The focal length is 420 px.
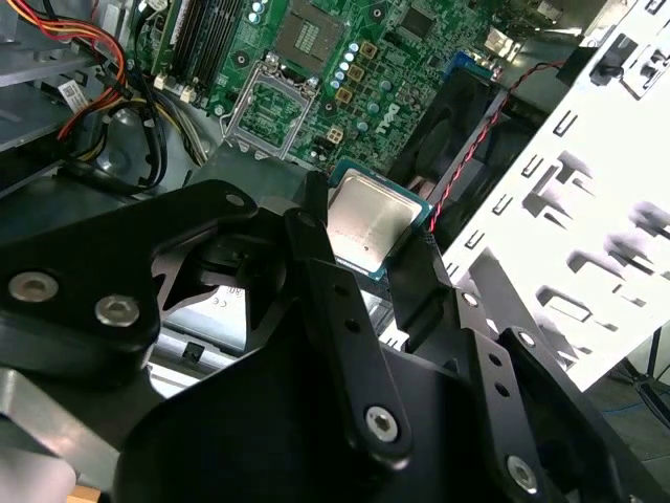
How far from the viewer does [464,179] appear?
0.208 m

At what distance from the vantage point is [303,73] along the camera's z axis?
31.7 cm

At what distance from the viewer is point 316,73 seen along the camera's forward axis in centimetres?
31.5

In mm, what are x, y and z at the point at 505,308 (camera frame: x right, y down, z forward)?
(148, 50, 355)

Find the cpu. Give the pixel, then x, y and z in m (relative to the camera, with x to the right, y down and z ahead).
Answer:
(372, 222), at (0.014, -0.010, 0.148)

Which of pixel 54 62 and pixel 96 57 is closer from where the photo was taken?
pixel 54 62

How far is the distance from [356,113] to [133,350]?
11.82 inches

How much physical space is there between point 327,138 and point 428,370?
27.8 cm

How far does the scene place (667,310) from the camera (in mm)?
455

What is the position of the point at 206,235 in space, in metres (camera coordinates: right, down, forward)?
(-0.029, -0.003, 0.096)

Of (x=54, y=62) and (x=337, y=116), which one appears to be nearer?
(x=54, y=62)

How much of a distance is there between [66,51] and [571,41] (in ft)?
1.078

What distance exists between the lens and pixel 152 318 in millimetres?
67

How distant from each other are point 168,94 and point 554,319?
441 mm

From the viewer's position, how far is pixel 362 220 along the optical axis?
0.148 meters

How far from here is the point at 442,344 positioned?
10.9 centimetres

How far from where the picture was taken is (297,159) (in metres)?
0.353

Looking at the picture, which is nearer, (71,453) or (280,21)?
(71,453)
